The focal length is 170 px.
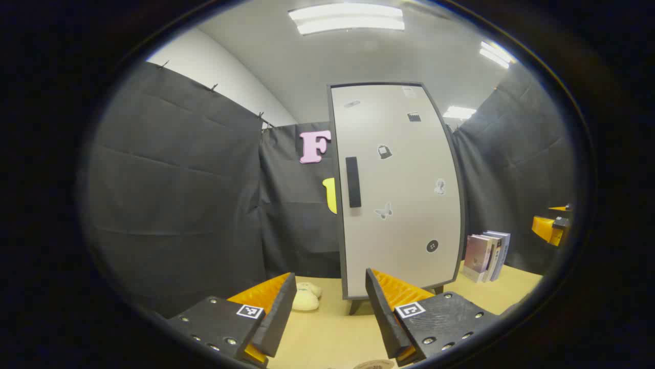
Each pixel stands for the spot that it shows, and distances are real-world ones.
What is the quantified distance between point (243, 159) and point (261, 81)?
2.03 meters

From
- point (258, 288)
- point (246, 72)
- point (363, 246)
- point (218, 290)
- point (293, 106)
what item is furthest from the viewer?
point (293, 106)

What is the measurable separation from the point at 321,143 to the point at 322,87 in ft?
6.11

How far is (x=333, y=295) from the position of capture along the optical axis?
0.61m

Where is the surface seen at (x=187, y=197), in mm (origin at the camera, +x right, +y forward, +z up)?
(-789, 683, -70)

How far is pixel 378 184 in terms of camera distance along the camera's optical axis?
42.5cm

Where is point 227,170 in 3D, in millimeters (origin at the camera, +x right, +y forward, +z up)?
(-698, 1005, 123)

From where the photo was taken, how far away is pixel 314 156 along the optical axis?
1340mm

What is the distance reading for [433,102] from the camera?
1.340ft

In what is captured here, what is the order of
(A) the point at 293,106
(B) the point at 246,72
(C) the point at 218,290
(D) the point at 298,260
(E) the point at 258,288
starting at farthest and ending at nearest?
(A) the point at 293,106
(B) the point at 246,72
(D) the point at 298,260
(C) the point at 218,290
(E) the point at 258,288

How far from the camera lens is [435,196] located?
375mm

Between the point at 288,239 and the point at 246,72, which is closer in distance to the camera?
the point at 288,239

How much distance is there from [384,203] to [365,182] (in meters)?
0.08

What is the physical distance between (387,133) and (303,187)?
2.778 ft

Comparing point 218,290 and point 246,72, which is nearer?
point 218,290

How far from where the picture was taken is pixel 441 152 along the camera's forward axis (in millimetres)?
383

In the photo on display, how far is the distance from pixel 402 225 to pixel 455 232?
0.564 ft

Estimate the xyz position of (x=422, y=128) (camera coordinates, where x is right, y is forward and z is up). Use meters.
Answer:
(0.294, 0.410, 0.199)

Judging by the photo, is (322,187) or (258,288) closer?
(258,288)

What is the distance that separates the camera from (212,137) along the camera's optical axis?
0.90m

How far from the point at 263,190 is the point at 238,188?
200 mm

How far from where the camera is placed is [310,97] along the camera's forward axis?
105.52 inches

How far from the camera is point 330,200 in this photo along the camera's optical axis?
1.15 m
